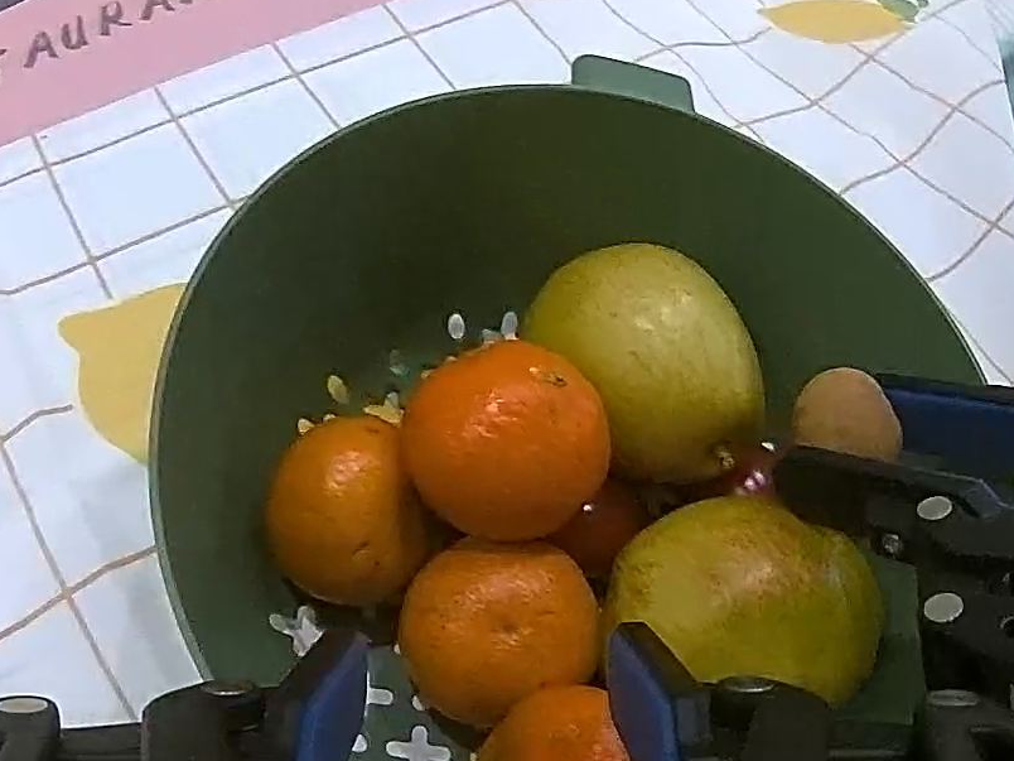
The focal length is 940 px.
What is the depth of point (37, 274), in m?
0.269
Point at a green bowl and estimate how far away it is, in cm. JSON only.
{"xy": [442, 208], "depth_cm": 24.0}
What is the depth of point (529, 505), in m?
0.205
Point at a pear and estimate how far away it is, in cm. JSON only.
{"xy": [638, 317], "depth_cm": 22.2}
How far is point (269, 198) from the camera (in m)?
0.193
